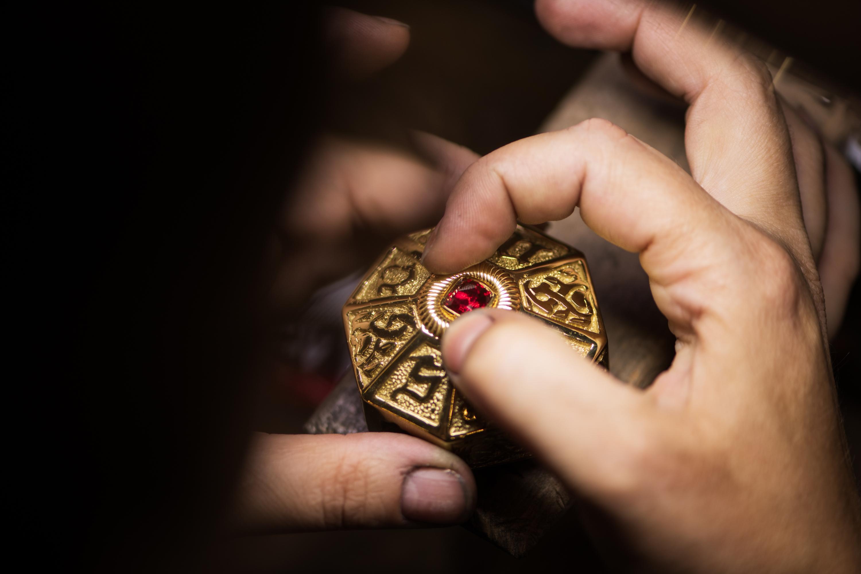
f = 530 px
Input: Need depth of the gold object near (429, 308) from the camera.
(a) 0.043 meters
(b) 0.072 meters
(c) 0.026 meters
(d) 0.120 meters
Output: (d) 0.120 meters
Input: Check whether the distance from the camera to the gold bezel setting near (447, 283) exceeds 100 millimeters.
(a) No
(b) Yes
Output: (b) Yes
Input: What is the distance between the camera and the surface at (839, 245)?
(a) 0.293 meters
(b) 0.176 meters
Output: (b) 0.176 meters
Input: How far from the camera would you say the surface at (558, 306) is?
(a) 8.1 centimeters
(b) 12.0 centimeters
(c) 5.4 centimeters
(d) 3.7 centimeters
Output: (b) 12.0 centimeters
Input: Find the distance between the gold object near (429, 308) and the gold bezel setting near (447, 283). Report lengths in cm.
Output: 0.8 centimeters
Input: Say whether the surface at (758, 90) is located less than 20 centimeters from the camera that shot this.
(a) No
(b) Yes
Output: (b) Yes
